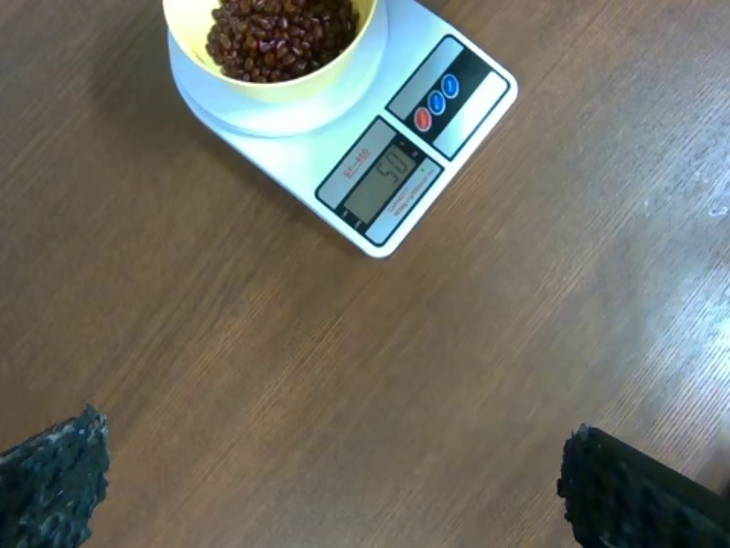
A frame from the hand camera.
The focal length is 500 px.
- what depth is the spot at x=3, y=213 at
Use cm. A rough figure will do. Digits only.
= 34
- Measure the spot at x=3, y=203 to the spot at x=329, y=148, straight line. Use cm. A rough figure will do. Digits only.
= 24
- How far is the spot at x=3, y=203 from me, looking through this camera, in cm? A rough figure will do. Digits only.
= 34
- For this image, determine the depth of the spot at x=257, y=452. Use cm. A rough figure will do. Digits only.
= 31
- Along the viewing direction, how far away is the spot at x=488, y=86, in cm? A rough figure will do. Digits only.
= 33
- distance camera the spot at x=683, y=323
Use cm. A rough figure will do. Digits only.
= 32
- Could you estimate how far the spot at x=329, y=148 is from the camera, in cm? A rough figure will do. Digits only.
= 32
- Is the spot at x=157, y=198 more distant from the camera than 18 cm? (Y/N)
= Y
